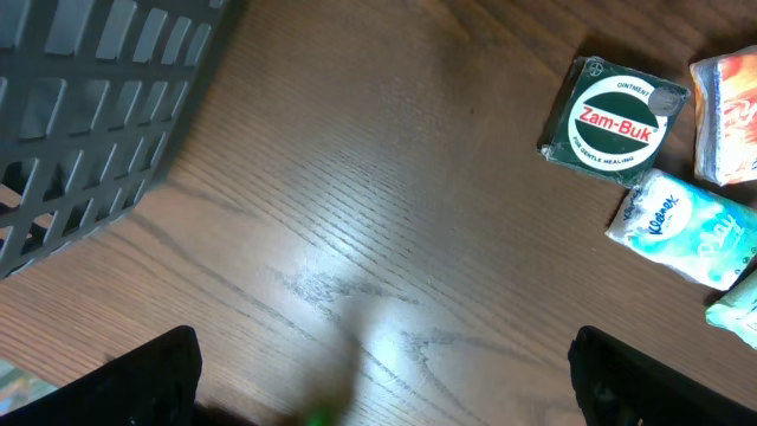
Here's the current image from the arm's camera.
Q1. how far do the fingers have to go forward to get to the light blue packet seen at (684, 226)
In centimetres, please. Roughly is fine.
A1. about 14 cm

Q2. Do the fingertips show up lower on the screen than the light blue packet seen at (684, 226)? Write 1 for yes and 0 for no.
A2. 1

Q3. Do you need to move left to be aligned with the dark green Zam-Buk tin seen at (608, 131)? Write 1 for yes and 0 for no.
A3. 0

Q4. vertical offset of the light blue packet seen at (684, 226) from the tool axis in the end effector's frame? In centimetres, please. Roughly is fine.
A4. down by 4 cm

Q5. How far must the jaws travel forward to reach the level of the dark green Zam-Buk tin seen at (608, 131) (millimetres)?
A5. about 158 mm

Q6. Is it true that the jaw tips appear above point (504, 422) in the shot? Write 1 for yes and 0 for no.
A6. 1

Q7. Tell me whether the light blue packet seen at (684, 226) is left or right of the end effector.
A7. right

